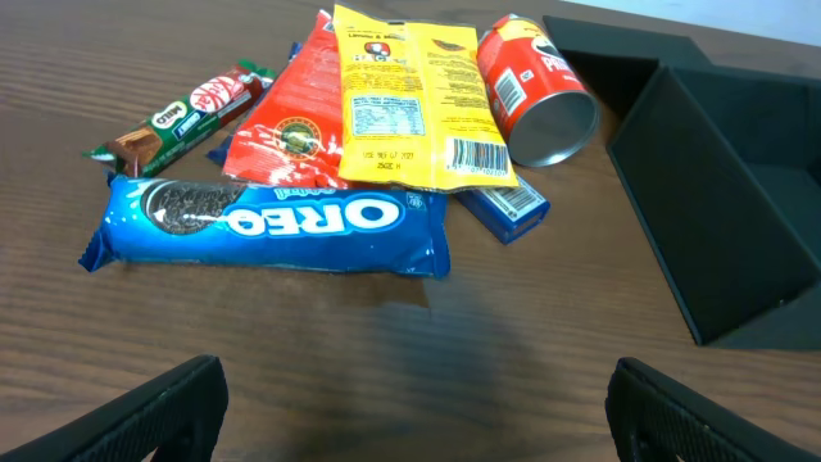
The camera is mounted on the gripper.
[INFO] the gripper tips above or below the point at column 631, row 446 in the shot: Above.
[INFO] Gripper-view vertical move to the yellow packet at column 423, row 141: Up.
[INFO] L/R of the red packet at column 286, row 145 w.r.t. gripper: Left.
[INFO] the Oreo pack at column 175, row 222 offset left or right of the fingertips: Left 11.5 cm.
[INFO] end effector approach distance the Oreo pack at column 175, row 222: 11.2 cm.
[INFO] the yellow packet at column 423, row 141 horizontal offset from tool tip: Right 0.6 cm.
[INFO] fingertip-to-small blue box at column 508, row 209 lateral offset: Right 6.0 cm.
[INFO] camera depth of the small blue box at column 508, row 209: 26.3 cm.
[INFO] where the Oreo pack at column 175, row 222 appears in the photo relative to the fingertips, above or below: Above.
